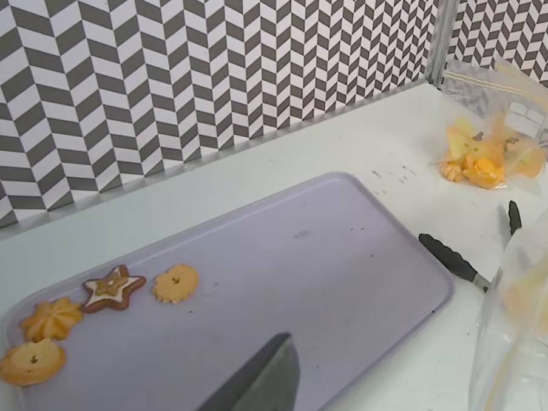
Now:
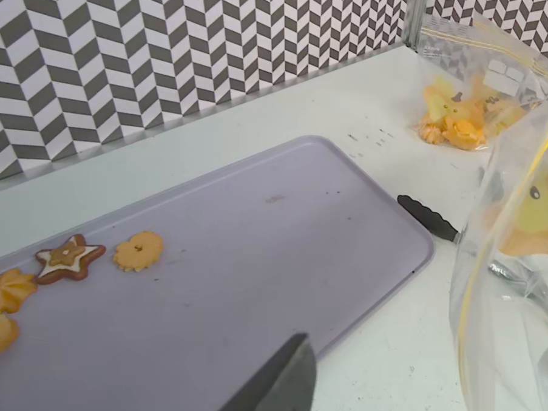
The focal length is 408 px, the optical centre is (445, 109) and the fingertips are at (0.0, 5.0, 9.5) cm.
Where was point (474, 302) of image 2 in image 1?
[496, 390]
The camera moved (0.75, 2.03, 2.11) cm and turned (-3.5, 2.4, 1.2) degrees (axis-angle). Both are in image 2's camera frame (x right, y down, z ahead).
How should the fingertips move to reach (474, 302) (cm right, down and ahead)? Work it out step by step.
In image 1: (496, 390)
Lens distortion: small, but non-square pixels can throw off triangulation
Estimated depth ≈ 13.8 cm
Right of the camera ≈ 0.9 cm
Down from the camera ≈ 6.1 cm
From the fingertips = (right, down, depth) - fingertips = (0.9, 6.1, 13.8) - (0.0, 5.0, 9.5) = (0.9, 1.1, 4.3) cm
Between the fingers? no
